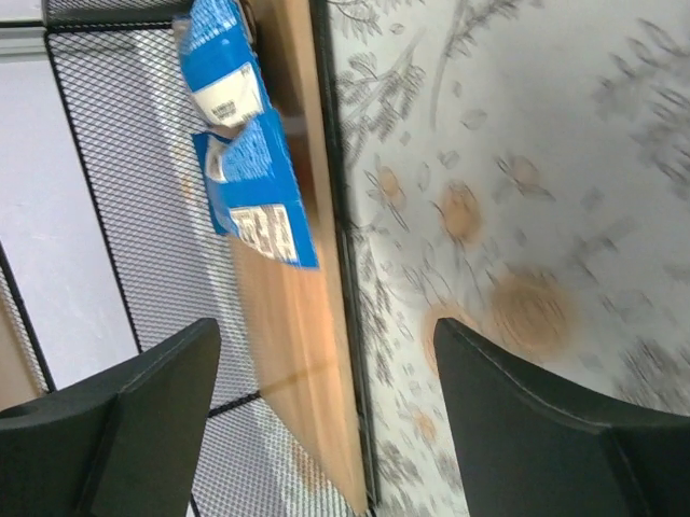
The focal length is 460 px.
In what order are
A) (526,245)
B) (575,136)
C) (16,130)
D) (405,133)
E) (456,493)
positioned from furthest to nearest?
(16,130), (456,493), (405,133), (526,245), (575,136)

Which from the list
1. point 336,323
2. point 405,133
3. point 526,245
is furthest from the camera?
point 336,323

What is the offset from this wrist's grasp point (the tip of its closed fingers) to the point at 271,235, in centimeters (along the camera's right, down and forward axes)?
(-2.8, -3.1, 5.7)

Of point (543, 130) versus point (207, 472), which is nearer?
point (543, 130)

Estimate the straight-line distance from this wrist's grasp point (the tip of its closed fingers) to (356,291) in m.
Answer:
0.08

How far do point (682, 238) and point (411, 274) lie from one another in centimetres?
9.9

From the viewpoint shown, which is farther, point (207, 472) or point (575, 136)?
point (207, 472)

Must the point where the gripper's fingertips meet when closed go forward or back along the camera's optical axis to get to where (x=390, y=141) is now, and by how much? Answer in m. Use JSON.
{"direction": "forward", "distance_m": 0.026}

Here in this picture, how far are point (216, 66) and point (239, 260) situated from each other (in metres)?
0.16

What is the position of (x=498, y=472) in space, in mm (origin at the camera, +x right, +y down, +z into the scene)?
(31, 44, 95)

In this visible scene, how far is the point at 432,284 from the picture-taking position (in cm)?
17.6

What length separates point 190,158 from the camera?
1.459ft

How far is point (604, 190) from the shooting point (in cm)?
11.1

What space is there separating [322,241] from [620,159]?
13.2cm

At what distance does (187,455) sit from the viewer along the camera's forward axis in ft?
0.37

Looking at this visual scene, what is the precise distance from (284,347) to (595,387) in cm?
20.5

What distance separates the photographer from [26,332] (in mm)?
287

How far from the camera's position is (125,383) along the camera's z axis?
0.285 feet

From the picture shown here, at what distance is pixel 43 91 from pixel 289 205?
0.47 metres

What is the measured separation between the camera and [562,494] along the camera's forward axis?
6.9cm

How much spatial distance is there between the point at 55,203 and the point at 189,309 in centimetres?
18.2

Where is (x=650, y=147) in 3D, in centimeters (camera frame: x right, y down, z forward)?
(6.5, -2.4, 10.0)

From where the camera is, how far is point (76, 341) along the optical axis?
480 mm

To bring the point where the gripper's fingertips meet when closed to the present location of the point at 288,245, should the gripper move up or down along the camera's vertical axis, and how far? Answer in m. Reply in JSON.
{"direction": "up", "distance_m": 0.026}

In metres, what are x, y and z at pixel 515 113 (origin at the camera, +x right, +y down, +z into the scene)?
(0.046, -0.039, 0.126)

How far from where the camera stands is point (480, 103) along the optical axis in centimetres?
13.5

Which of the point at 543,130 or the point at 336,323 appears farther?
the point at 336,323
